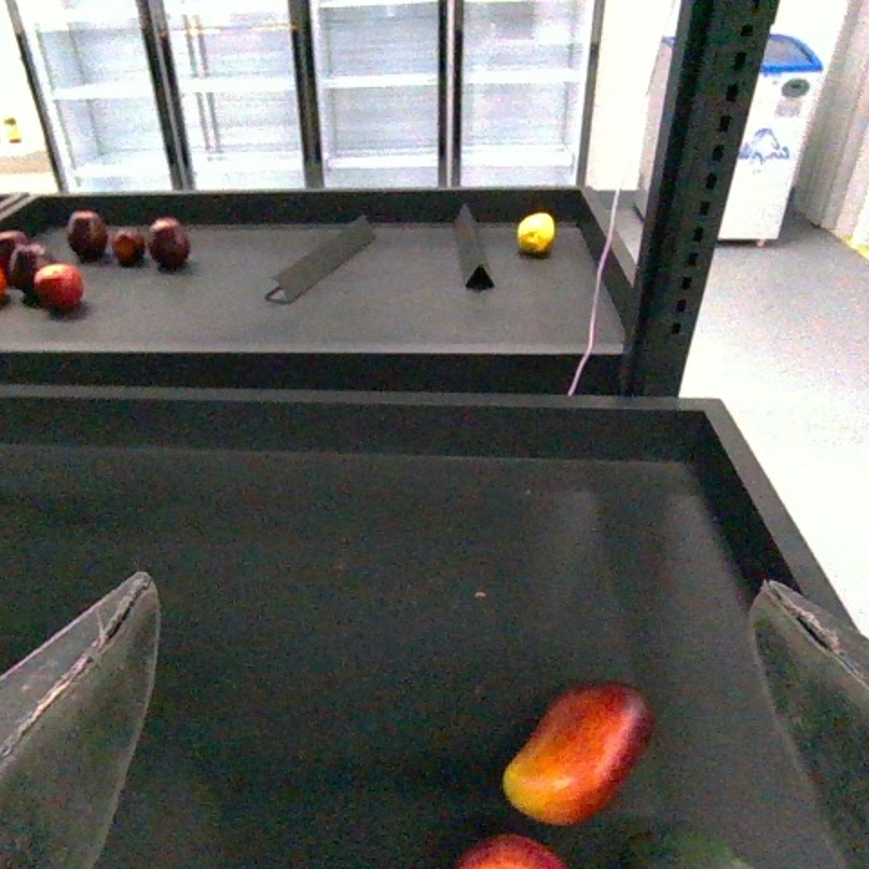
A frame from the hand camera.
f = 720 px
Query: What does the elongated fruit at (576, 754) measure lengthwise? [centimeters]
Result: 11.0 centimetres
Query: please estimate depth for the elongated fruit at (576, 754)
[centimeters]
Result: 45.7 centimetres
